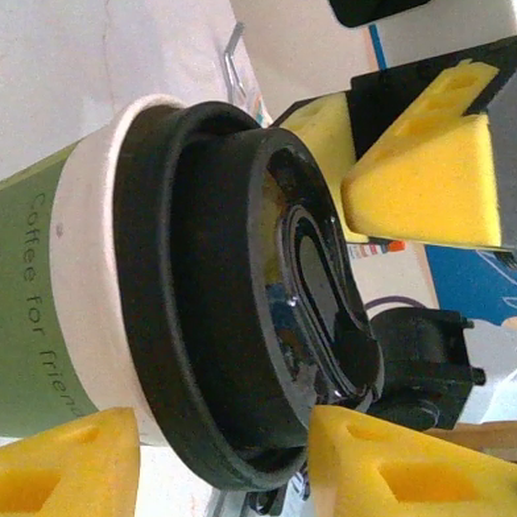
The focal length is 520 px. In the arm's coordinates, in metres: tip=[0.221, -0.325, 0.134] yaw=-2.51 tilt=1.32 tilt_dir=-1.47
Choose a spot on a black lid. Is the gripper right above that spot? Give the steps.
Black lid: at (244, 317)
Spot straight below the gripper: (195, 436)
Gap right in the picture ≈ -0.013 m (measured in the arm's xy plane; from this camera angle, the point appears right of the landing spot)
Gap up in the picture ≈ 0.017 m
Picture right, in the arm's axes = (cos(yaw), sin(yaw)) = (cos(-2.51), sin(-2.51)) = (-0.807, -0.590)
Picture up, in the arm's axes = (-sin(yaw), cos(yaw)) = (0.590, -0.807)
Move = gap right × picture right + gap up × picture up = -0.013 × (-0.807, -0.590) + 0.017 × (0.590, -0.807) = (0.021, -0.006) m
New position = tip + move = (0.221, -0.325) + (0.021, -0.006) = (0.242, -0.331) m
Distance to move = √(0.021² + (-0.006)²) = 0.022 m
Lined up (within 0.02 m)? 0.022 ≥ 0.02, so no
